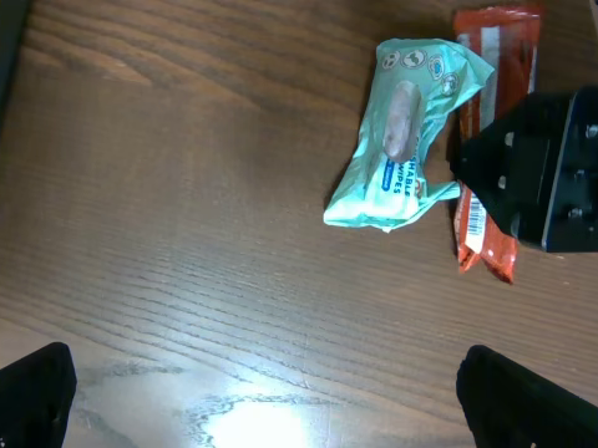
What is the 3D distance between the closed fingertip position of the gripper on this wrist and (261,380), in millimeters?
194

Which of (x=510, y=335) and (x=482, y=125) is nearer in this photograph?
(x=482, y=125)

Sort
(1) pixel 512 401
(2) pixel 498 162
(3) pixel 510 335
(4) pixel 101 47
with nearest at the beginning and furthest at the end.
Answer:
1. (1) pixel 512 401
2. (2) pixel 498 162
3. (4) pixel 101 47
4. (3) pixel 510 335

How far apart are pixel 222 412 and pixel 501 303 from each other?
0.668 feet

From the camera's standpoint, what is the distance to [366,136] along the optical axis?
0.834ft

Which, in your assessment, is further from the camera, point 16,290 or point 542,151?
point 16,290

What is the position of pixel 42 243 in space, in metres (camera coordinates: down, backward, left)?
(0.013, -0.258, 0.173)

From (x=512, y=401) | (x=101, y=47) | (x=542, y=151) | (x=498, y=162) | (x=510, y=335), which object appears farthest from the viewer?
(x=510, y=335)

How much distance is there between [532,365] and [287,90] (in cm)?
24.9

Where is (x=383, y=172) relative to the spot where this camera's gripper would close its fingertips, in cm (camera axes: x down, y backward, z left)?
(-6.3, -13.8, -5.6)

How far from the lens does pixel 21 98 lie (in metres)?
0.253

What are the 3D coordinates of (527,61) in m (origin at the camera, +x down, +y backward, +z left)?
(-0.096, -0.250, -0.134)

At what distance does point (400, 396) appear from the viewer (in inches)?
11.08

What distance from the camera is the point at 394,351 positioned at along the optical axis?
0.919 feet

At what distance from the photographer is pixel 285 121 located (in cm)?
26.7

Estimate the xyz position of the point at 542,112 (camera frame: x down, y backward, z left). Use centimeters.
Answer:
(-4.5, -17.0, -9.7)

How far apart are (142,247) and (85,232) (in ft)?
0.132

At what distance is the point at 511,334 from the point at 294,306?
0.487ft

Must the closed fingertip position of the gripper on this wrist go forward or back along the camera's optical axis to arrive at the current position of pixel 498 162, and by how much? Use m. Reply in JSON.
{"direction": "forward", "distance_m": 0.104}

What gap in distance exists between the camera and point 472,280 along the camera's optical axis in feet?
0.926

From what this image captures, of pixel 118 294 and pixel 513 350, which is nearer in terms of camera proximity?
pixel 118 294

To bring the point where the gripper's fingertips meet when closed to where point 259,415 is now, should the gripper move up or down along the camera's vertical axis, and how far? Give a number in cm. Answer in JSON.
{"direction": "down", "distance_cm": 9.7}

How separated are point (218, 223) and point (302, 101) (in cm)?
9.8

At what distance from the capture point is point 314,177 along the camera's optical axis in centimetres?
27.0

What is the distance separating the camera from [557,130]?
0.167 meters

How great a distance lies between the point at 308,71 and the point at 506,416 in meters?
0.233

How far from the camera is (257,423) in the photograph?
0.275 metres
